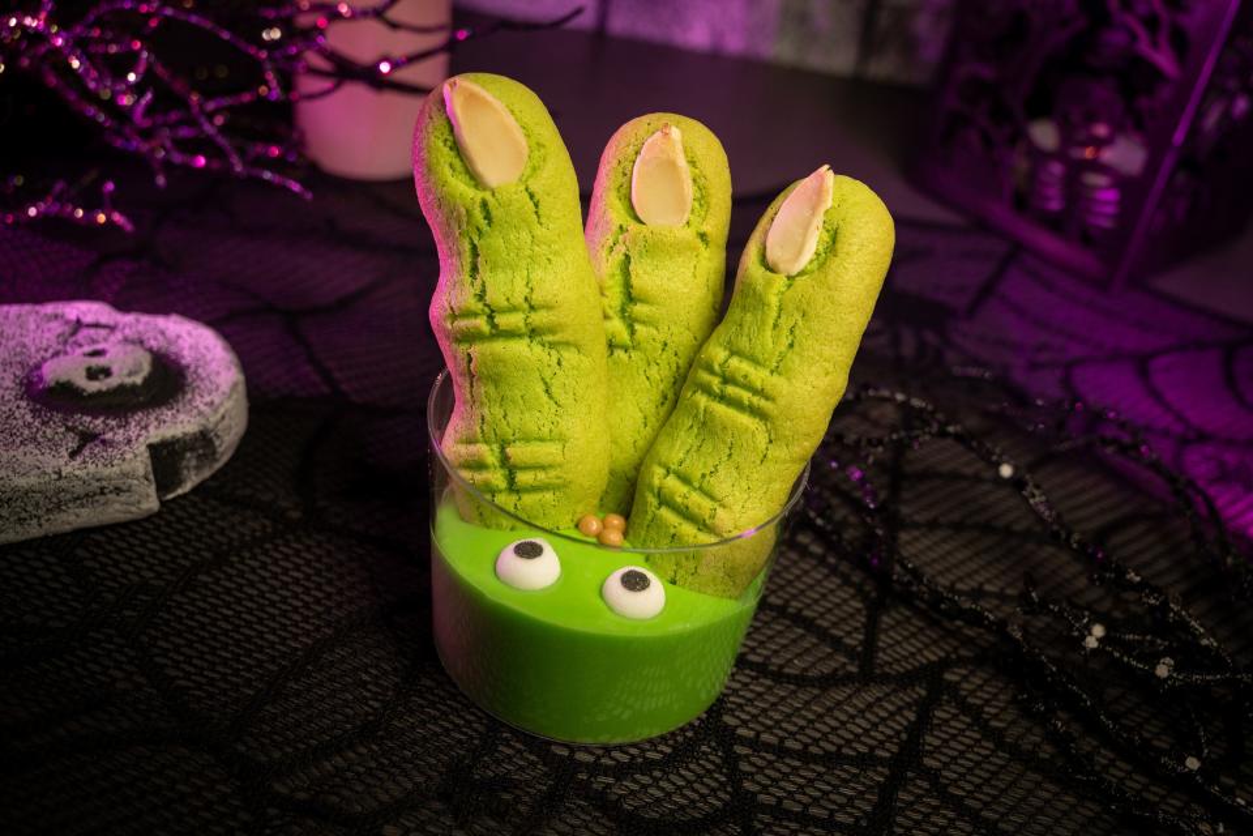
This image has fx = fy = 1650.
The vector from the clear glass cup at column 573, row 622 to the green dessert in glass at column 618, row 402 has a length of 2 inches.
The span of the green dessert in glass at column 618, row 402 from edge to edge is 3 inches.
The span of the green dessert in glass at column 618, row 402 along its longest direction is 5 inches.
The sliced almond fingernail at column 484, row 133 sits 12 inches from the camera.
